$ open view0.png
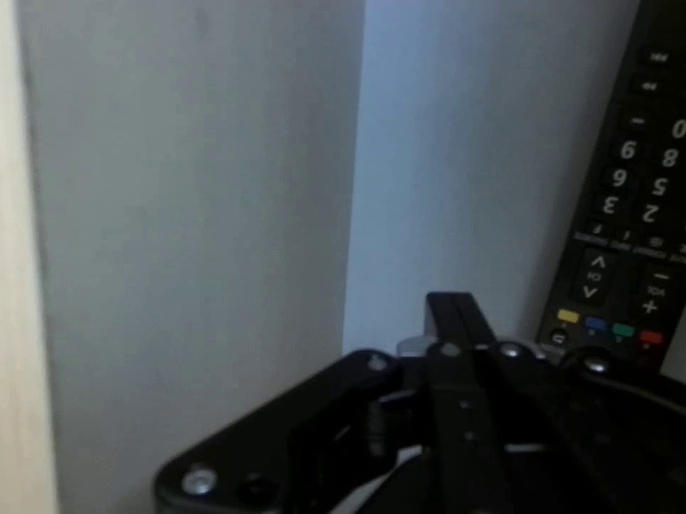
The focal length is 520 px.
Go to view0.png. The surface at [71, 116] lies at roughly 77 mm from the camera.
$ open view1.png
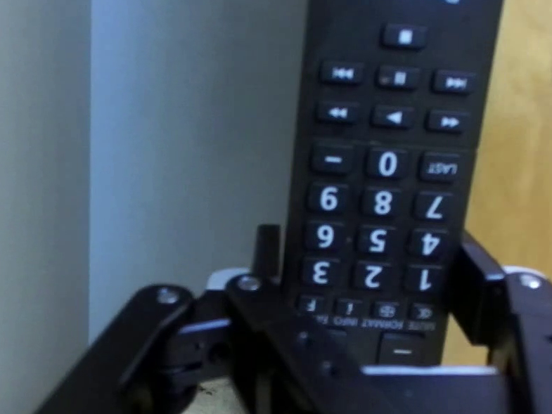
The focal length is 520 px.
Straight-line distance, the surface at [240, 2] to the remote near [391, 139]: 284 mm.
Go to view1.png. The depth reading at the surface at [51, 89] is 331 mm.
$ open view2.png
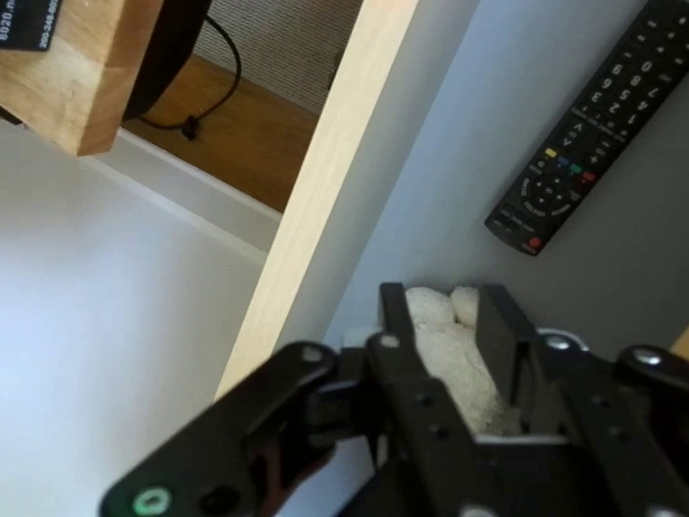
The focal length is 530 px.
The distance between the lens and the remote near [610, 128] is 373 mm.
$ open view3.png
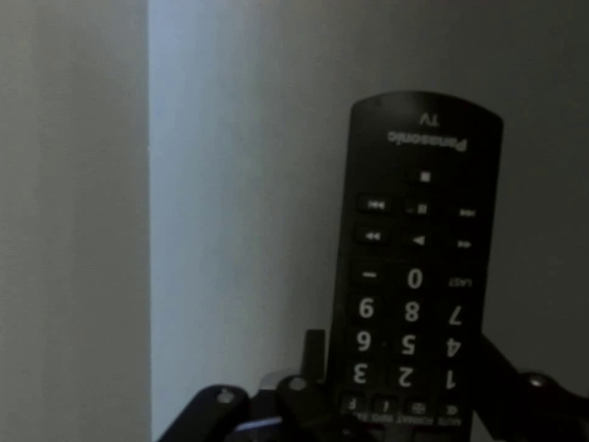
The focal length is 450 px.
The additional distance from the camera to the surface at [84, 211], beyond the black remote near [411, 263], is 78 mm.
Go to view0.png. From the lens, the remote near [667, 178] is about 192 mm away.
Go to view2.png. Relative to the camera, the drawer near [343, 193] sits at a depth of 293 mm.
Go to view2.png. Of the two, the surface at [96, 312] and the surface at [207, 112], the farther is the surface at [207, 112].
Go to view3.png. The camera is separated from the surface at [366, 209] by 133 mm.
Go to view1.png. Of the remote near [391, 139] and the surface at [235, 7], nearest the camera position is the remote near [391, 139].
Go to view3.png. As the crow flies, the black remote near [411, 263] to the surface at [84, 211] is 152 mm.
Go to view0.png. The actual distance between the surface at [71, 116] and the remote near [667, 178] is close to 197 mm.
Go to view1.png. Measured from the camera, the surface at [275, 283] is 131 mm away.
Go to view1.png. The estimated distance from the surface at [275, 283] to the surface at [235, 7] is 304 mm.
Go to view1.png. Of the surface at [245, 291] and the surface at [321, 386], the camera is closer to the surface at [321, 386].
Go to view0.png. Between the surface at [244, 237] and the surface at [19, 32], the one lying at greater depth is the surface at [244, 237].
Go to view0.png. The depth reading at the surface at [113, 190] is 88 mm.
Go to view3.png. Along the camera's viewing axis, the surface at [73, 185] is 209 mm out.
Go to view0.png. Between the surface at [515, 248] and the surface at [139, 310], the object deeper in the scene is the surface at [515, 248].
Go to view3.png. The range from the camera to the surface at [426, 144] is 132 mm.
